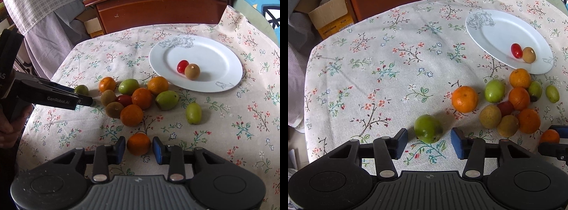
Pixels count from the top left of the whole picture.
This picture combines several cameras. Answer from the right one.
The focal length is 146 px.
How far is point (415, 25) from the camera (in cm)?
26.7
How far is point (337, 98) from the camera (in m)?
0.188
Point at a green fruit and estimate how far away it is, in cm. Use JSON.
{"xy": [428, 128], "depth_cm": 13.6}
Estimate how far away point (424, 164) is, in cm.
14.8
